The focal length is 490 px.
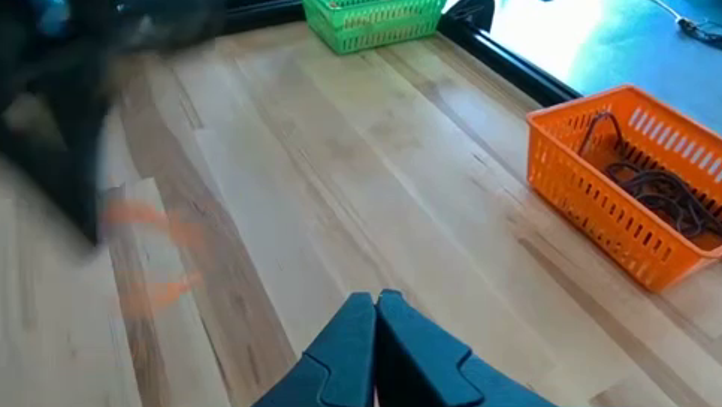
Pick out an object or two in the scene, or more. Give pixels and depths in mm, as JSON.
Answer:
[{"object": "orange basket", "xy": [659, 184], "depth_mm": 383}]

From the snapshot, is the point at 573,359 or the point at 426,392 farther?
the point at 573,359

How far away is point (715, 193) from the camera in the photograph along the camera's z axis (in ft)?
1.19

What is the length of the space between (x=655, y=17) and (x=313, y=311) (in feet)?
10.43

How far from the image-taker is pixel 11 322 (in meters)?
0.28

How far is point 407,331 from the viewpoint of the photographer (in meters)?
0.08

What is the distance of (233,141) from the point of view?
424 millimetres

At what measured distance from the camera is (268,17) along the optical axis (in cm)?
58.8

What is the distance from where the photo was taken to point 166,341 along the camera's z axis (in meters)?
0.28

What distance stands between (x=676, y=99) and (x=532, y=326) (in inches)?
91.38

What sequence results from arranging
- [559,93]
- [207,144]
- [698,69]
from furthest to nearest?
[698,69]
[559,93]
[207,144]

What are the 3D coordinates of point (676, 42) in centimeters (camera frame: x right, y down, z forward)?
(158.8, -80.9, 257.9)

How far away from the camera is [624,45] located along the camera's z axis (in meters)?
2.54

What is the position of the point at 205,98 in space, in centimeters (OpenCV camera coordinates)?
(-15.3, -10.3, 47.2)

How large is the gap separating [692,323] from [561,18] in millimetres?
2824

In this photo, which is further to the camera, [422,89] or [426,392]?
[422,89]

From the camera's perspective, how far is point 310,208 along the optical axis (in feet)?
1.21

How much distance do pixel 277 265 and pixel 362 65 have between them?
28.5cm
